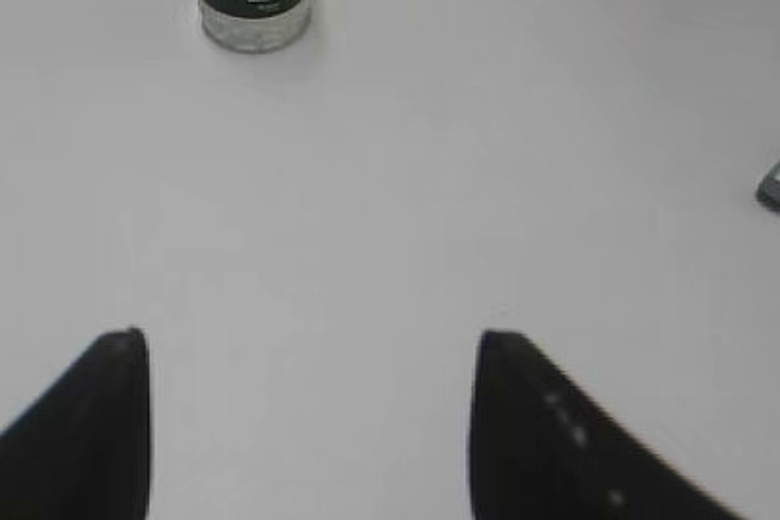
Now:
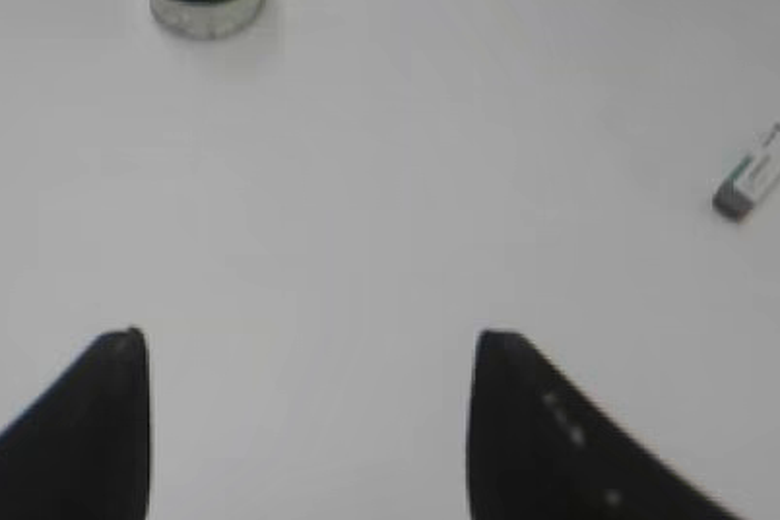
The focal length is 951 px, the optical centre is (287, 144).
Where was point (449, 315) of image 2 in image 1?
[495, 305]
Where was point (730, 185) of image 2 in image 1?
[772, 179]
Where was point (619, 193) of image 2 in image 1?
[660, 191]
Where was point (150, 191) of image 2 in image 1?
[203, 192]
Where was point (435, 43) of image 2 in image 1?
[475, 57]
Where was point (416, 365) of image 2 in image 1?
[463, 351]
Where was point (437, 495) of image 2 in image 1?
hidden
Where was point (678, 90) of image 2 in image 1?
[714, 97]
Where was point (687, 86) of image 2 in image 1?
[724, 93]
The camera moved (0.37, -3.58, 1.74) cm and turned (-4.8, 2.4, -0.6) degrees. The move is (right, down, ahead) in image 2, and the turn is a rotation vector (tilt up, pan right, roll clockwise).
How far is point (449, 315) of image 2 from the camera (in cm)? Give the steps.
In image 1: (495, 305)
Lens distortion: small
With the camera's turn undone = (495, 305) rotated by (4.8, -2.4, 0.6) degrees = (450, 225)
Parallax in y = 225 - 315 = -90 px
Pixels from centre = 225 - 144 = 81 px
Depth = (focal length · move down - pixels from centre · move ahead) / parallax = (951 · (-3.58) - 81 · 1.74) / (-90) = (-3404.58 - 140.94) / (-90) = -3545.52 / (-90) = 39.4 cm
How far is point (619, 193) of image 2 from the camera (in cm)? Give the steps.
In image 1: (660, 191)
Lens distortion: small
With the camera's turn undone = (660, 191) rotated by (4.8, -2.4, 0.6) degrees = (614, 115)
Parallax in y = 115 - 193 = -78 px
Pixels from centre = 115 - 144 = -29 px
Depth = (focal length · move down - pixels from centre · move ahead) / parallax = (951 · (-3.58) - (-29) · 1.74) / (-78) = (-3404.58 - (-50.46)) / (-78) = -3354.12 / (-78) = 43.0 cm
